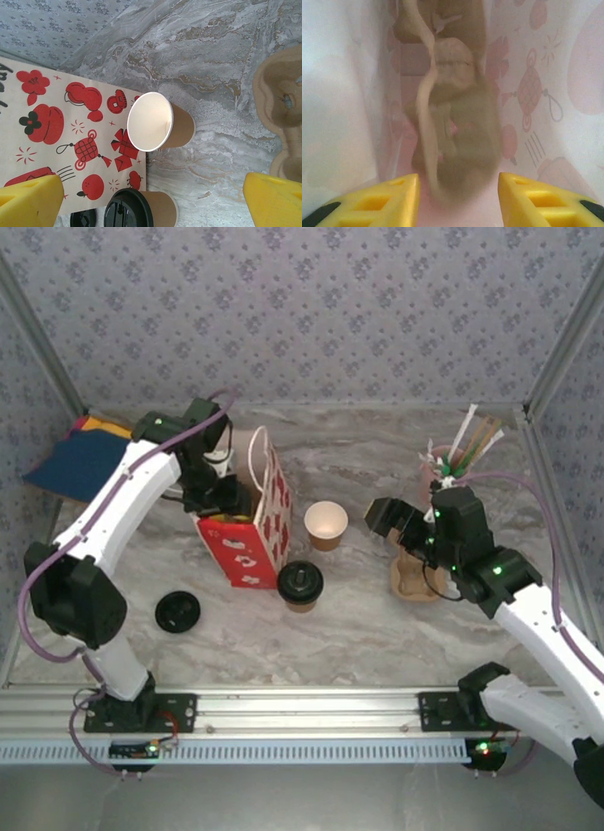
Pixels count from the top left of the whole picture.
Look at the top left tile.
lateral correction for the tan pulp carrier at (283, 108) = Right.
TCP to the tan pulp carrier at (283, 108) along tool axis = 0.14m.
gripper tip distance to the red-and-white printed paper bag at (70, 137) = 0.22m.
